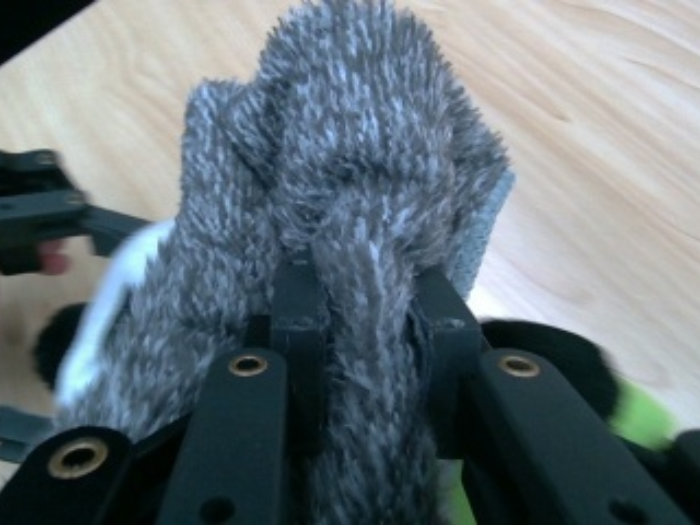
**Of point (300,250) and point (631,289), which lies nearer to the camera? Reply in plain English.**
The nearer one is point (300,250).

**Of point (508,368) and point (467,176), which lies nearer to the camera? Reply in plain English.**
The nearer one is point (508,368).

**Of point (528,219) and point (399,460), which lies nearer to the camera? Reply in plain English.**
The nearer one is point (399,460).

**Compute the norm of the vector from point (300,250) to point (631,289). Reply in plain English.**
Around 175 mm.

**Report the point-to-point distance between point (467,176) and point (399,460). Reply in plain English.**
I'd say 70 mm.

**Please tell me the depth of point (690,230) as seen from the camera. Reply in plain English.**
Approximately 217 mm.

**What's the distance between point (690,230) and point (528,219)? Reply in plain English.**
approx 66 mm

